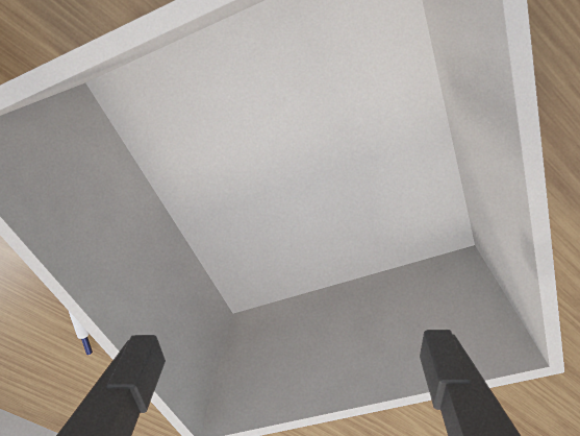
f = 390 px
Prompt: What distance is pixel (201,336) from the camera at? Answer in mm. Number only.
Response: 210

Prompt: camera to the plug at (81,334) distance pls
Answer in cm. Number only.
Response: 26.4

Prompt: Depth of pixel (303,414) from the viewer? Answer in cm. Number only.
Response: 16.9

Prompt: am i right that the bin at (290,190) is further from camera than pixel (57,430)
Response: No

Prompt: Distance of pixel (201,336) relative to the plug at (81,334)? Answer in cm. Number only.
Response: 10.6

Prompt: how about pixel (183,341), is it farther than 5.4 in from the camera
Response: Yes

